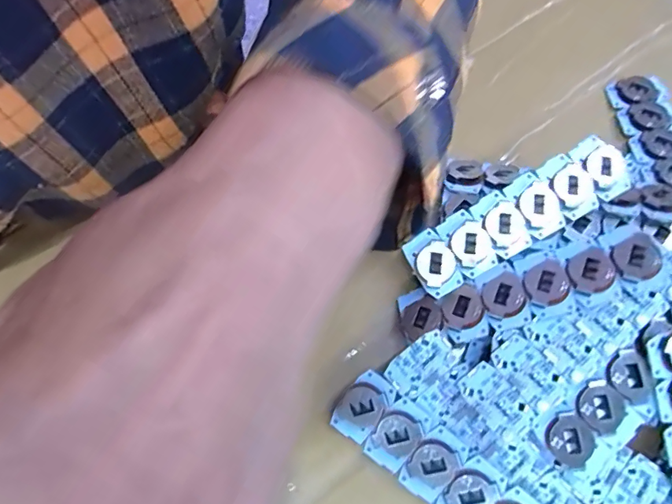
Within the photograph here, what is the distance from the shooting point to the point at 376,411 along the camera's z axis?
0.184 m

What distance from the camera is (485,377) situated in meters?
0.179

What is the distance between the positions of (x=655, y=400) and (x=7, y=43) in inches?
10.33

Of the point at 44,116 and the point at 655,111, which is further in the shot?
the point at 655,111

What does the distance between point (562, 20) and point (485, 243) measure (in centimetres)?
17.8

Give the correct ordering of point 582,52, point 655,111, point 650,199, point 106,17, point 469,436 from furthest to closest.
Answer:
point 582,52 → point 655,111 → point 650,199 → point 469,436 → point 106,17

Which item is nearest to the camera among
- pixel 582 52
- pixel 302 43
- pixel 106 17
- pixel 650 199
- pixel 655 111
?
pixel 302 43

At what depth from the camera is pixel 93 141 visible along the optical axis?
0.181 m

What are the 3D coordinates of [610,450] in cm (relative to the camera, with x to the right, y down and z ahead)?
(11.0, 7.9, 17.3)

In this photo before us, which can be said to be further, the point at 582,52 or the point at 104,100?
the point at 582,52

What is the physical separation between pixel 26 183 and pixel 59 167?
0.043 ft

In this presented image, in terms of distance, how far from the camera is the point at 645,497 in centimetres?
17.4

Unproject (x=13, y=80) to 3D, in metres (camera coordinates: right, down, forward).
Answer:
(-0.104, -0.055, 0.147)

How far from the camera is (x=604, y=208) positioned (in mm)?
205

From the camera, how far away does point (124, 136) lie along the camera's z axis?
191 millimetres

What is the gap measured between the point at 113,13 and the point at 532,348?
0.662 ft

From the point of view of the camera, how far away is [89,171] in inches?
7.30

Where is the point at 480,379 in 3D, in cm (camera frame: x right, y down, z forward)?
(5.9, 5.3, 17.9)

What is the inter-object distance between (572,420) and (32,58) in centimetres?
23.6

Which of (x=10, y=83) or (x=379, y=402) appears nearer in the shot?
(x=10, y=83)

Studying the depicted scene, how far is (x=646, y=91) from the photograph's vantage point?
0.239 meters

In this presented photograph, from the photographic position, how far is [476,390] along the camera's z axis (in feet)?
0.584
